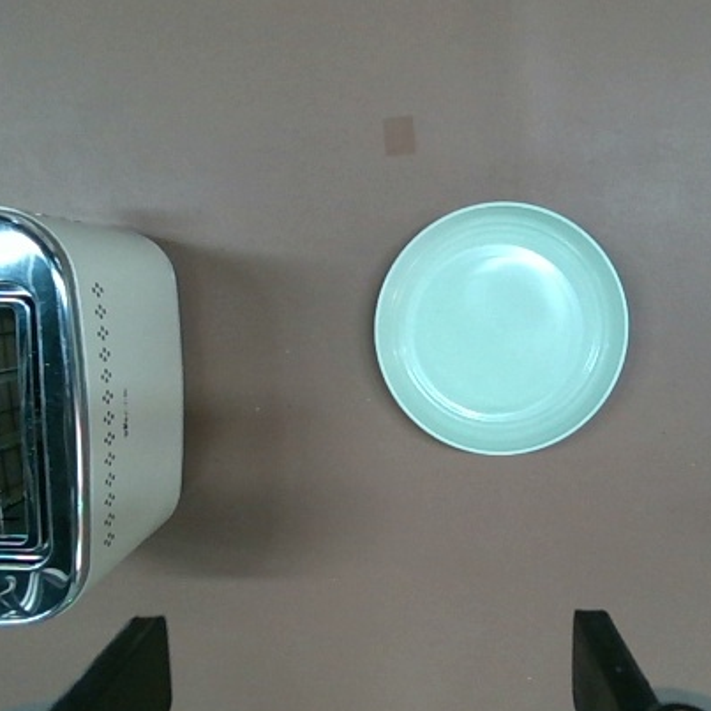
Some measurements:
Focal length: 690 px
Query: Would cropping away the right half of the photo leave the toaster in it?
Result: Yes
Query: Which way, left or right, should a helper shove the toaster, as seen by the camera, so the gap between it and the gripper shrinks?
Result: Right
